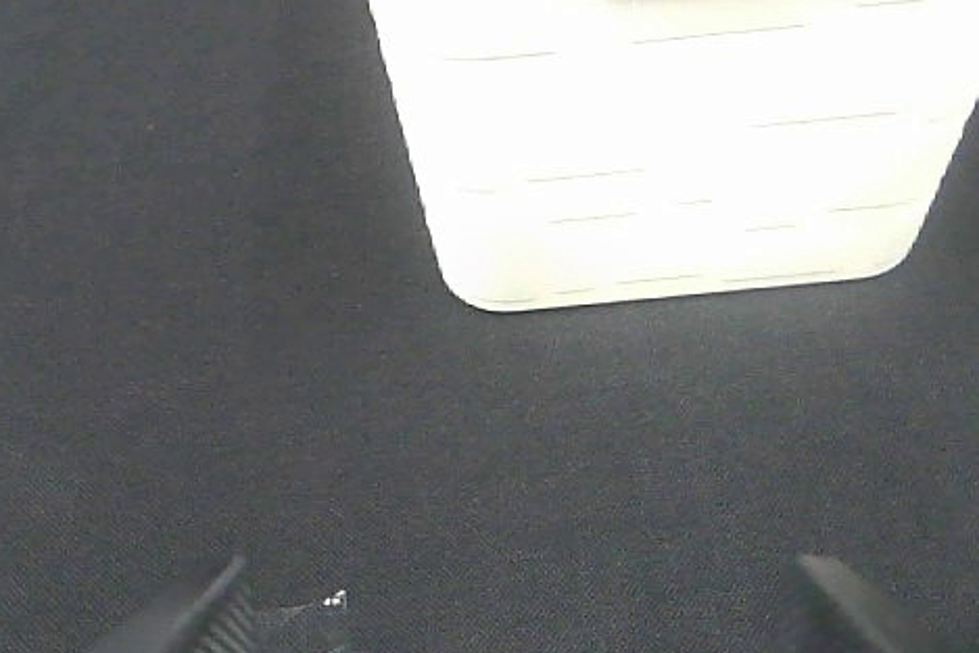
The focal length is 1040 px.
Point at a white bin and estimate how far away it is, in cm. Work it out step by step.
Position in the image: (679, 97)
Edges: (395, 105), (973, 105)
Size in pixels = 973 − 395 = 578 px
True size ≈ 21.0 cm
Depth = focal length × true size ÷ size in pixels = 1040 × 21.0 ÷ 578 = 37.8 cm
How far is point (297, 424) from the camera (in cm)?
43.2
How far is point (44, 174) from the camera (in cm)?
53.6
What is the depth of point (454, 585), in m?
0.384
